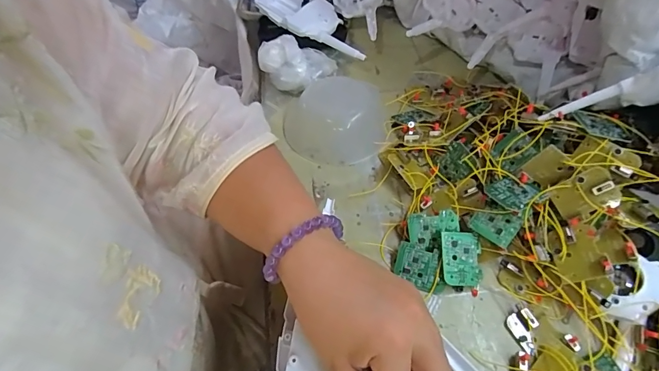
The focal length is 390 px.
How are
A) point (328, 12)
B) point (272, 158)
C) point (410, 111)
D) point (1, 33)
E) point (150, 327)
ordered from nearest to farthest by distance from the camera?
point (1, 33), point (150, 327), point (272, 158), point (410, 111), point (328, 12)

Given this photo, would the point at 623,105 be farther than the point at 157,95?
Yes

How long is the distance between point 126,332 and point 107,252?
51 mm

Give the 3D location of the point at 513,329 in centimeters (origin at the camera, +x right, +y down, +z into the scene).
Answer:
(13.9, 10.9, 29.7)

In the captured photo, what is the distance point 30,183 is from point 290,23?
0.360 meters

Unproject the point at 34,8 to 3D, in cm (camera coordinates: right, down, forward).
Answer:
(-15.3, -9.1, 20.3)

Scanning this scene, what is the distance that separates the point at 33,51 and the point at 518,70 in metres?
0.445

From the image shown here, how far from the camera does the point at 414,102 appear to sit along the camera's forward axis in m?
0.444

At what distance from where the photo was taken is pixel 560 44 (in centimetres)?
43.2

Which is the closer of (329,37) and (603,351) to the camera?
(603,351)

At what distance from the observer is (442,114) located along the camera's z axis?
0.422 meters

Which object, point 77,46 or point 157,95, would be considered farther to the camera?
point 157,95

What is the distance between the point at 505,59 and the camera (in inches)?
17.94

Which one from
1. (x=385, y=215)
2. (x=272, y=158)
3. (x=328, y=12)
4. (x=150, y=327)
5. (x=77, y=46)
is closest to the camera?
(x=77, y=46)

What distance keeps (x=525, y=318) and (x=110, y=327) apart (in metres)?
0.286

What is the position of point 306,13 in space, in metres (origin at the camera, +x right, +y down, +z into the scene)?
(-0.029, -0.214, 0.488)

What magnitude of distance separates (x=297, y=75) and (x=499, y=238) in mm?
259

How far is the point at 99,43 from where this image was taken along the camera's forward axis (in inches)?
9.81

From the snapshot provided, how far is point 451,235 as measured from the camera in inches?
12.62

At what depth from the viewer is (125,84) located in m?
0.269

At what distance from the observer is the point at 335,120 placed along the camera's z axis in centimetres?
38.6

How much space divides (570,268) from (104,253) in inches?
12.94

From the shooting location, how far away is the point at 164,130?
12.30 inches
